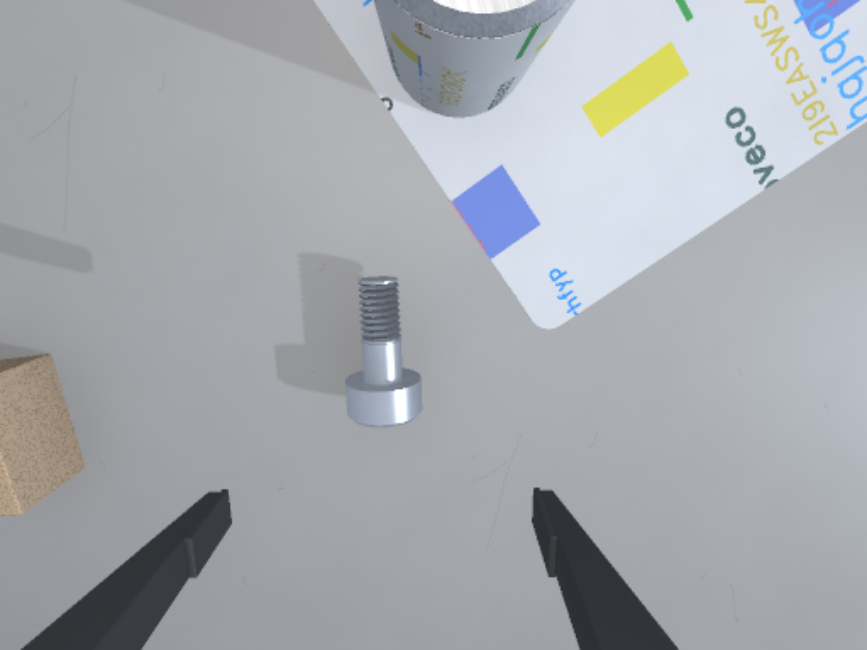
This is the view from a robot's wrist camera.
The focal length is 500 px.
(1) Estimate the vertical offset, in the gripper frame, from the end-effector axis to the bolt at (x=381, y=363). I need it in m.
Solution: 0.007 meters up
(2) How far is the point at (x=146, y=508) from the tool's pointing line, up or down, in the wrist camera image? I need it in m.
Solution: 0.090 meters down
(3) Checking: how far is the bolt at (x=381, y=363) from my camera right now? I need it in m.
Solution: about 0.240 meters
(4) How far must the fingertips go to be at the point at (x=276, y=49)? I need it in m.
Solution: about 0.212 meters
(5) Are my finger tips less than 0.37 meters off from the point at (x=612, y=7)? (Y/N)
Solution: Y
